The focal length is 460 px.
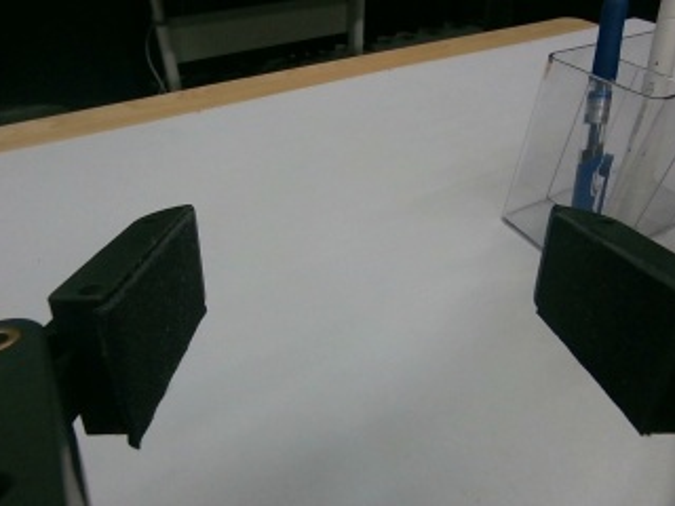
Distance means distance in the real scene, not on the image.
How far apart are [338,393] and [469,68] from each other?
1.320 feet

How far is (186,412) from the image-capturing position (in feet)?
0.646

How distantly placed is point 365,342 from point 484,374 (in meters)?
0.057

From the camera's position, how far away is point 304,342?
22.5 cm

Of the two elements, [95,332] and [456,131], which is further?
[456,131]

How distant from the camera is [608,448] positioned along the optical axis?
18.5 centimetres

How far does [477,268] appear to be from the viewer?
262mm

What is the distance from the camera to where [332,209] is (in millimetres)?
304

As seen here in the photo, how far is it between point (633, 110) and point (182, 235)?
0.199 meters

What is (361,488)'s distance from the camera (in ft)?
0.572

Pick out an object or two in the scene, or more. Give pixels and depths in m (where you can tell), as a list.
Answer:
- white pen [665,64]
- blue pen [602,95]: 0.205 m
- clear holder [629,148]

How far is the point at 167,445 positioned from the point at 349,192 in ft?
0.637

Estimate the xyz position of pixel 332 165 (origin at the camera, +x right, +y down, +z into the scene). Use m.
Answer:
(-0.004, -0.065, 0.343)

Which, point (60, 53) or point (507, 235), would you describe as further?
point (60, 53)

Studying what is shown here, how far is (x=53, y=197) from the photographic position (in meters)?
0.314

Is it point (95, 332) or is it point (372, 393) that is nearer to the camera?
point (95, 332)

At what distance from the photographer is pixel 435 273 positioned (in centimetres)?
25.9

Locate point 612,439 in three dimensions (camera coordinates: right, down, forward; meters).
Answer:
(0.114, 0.077, 0.188)
